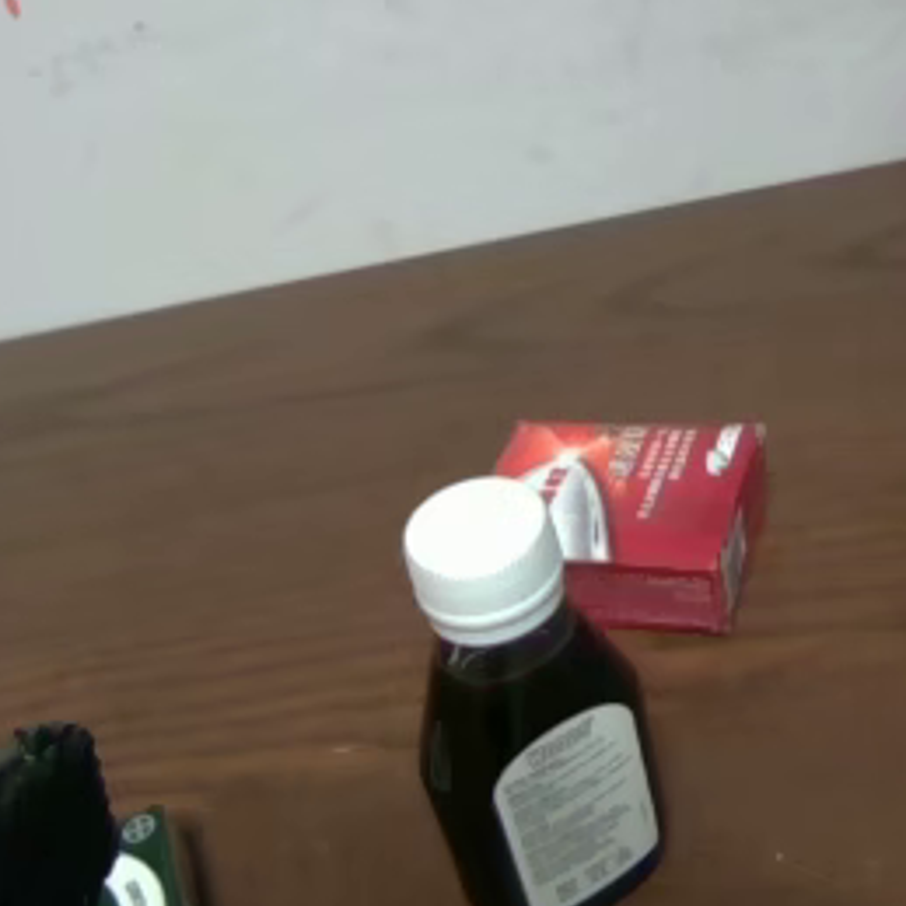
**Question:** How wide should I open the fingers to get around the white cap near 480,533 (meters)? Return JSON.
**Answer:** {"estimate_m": 0.03}

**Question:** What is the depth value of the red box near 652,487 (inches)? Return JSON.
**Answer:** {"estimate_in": 14}

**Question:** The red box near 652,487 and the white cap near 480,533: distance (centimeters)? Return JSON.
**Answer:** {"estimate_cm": 13}

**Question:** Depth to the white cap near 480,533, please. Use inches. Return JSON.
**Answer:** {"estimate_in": 9}

